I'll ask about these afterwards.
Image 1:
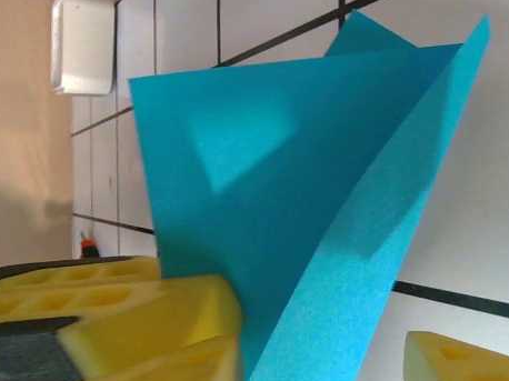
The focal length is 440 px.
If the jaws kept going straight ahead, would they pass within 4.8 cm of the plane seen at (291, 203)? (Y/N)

Y

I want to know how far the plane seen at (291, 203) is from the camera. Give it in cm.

10.9 cm

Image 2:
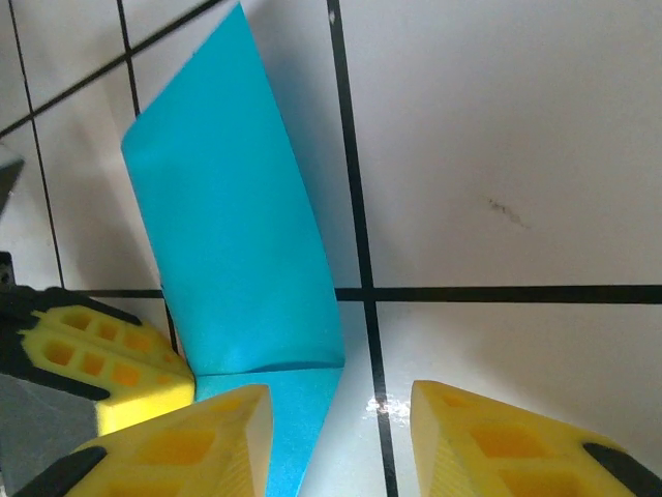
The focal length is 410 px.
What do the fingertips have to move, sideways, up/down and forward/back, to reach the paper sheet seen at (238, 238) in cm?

Left 3.3 cm, then up 1.5 cm, then forward 5.7 cm

